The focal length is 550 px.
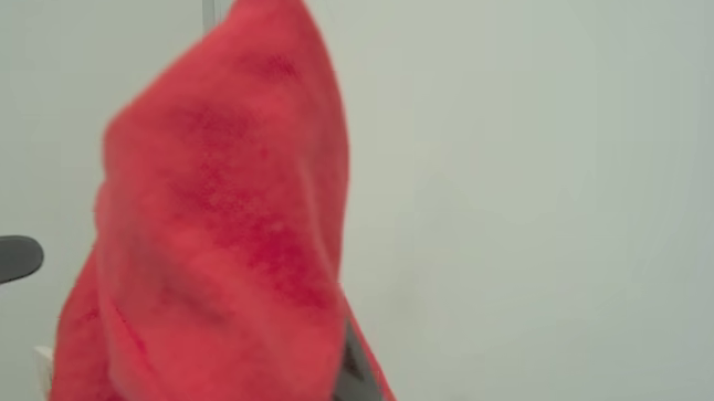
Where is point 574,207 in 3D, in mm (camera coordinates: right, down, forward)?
(205, 8, 558)

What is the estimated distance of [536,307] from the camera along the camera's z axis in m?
0.59

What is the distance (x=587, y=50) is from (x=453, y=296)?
0.28 metres

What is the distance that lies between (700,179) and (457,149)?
0.21 metres

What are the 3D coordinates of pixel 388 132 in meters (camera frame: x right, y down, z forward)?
(0.035, -0.077, 0.645)

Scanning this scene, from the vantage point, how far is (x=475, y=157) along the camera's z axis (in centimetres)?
60.0

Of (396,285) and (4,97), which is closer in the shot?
(4,97)

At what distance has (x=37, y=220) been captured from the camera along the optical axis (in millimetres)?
571

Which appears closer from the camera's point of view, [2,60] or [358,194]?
[2,60]

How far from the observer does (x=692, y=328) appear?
1.713ft

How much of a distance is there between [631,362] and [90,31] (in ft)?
2.22

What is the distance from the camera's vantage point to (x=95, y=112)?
2.064 feet

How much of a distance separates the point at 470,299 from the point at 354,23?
0.34m

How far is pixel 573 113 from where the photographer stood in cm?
54.4

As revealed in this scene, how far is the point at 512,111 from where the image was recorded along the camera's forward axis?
0.57 meters

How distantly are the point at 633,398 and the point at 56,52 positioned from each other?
0.70m

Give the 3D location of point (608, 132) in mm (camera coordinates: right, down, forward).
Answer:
(222, -59, 532)

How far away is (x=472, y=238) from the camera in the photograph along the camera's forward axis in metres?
0.61

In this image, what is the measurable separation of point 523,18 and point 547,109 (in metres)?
0.09

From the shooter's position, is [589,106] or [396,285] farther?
[396,285]

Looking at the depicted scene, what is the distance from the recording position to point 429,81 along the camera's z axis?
612mm
